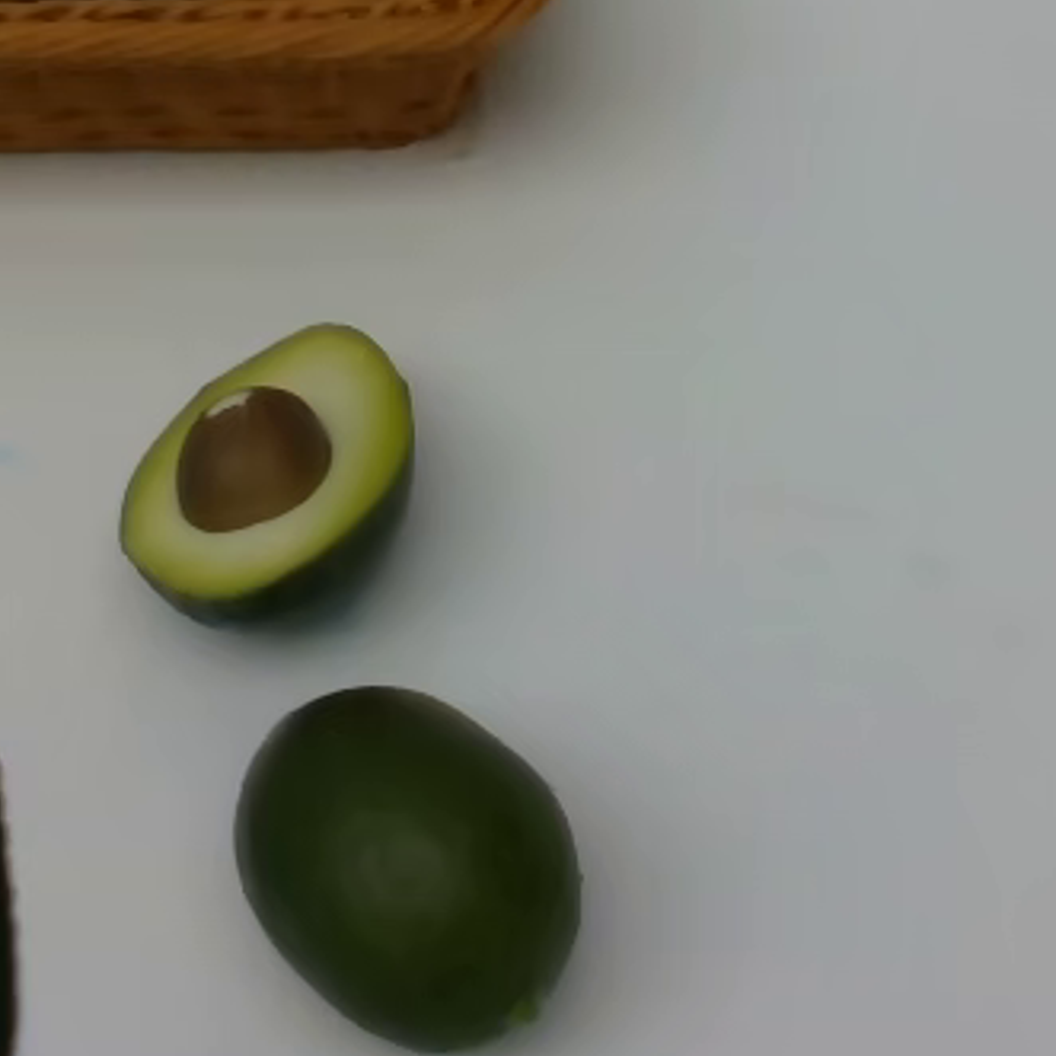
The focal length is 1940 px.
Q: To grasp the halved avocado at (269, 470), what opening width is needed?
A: 0.075 meters
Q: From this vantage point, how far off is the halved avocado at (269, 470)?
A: 0.431 meters
